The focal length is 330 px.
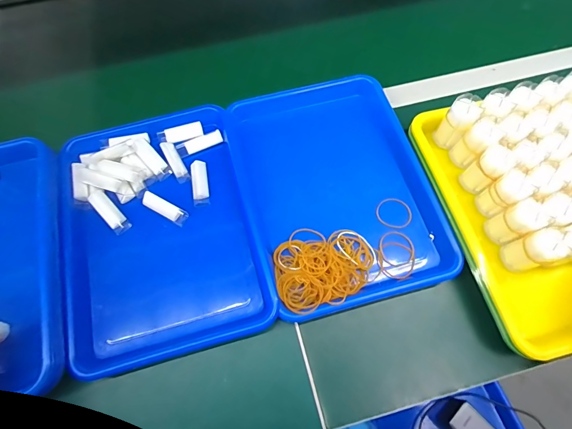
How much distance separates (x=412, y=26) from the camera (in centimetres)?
70.5

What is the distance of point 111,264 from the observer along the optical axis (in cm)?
43.2

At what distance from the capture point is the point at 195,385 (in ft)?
1.311

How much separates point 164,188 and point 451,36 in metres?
0.686

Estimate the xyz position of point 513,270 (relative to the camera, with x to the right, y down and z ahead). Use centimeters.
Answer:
(28.1, 6.9, 41.3)

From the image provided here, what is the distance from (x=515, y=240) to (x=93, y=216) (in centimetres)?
54.8

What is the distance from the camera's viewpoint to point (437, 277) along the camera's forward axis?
41.3 cm

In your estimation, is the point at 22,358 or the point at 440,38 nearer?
the point at 22,358

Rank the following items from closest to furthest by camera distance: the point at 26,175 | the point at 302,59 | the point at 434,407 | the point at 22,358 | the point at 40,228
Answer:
1. the point at 22,358
2. the point at 40,228
3. the point at 26,175
4. the point at 434,407
5. the point at 302,59

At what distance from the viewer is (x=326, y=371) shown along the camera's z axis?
402mm

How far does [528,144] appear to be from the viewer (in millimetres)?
407

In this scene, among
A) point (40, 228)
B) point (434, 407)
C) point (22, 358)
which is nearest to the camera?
point (22, 358)

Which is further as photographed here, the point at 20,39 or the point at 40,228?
the point at 20,39

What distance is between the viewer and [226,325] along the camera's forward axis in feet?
1.334

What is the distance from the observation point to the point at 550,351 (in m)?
0.368

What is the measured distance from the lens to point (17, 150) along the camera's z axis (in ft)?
1.516

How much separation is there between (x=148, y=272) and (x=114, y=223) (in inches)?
3.19

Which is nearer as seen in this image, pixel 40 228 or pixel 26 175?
pixel 40 228

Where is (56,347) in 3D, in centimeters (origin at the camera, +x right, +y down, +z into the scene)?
(-26.2, 15.0, 36.7)

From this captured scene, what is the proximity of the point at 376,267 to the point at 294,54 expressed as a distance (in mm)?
511

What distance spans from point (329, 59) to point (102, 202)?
55.9 centimetres

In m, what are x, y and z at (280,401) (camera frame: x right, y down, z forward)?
(-0.008, 0.226, 0.396)

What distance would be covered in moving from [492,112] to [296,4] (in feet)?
3.829
